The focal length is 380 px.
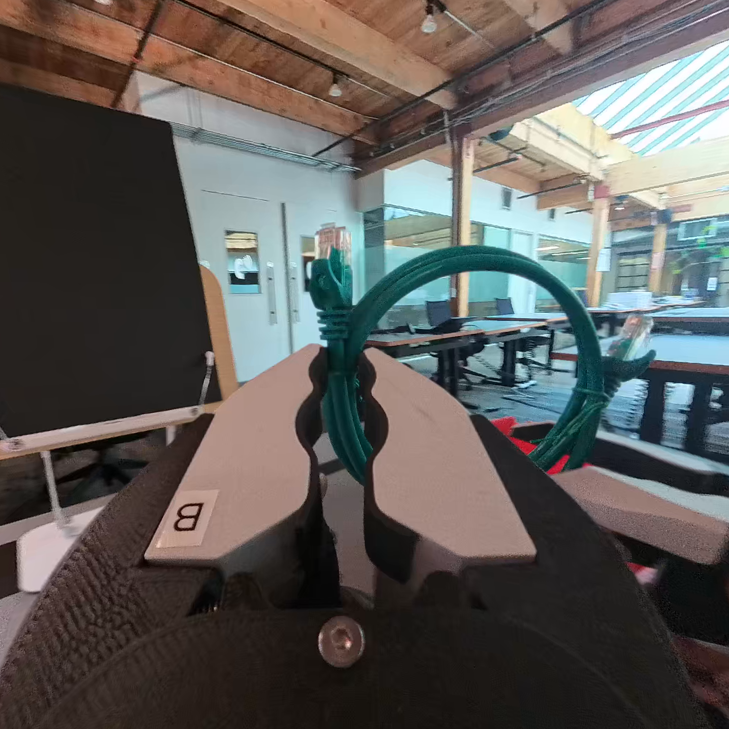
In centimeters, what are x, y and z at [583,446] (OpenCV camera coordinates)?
(9.1, 3.6, 16.6)

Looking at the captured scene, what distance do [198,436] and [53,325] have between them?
1.624 ft

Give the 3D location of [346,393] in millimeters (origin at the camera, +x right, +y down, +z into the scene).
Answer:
(-8, 12, 140)

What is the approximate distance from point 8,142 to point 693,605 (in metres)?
0.726

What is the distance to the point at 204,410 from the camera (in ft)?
1.734

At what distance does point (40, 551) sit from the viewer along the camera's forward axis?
0.450 meters

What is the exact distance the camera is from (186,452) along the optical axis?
0.265 ft

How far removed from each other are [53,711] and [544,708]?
5.7cm

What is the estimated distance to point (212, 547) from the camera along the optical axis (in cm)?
6.2

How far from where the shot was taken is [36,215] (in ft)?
1.484

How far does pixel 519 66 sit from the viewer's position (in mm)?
4176

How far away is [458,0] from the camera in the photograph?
339.6 centimetres

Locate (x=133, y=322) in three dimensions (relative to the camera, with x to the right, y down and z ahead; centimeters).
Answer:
(-31.4, -5.2, 49.6)

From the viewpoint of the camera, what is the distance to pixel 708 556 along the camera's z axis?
0.414 feet

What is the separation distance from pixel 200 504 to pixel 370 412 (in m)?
0.048

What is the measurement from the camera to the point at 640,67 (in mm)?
3495

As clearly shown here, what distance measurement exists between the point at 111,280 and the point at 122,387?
14.3 cm

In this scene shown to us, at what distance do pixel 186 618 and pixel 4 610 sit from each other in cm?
51.6
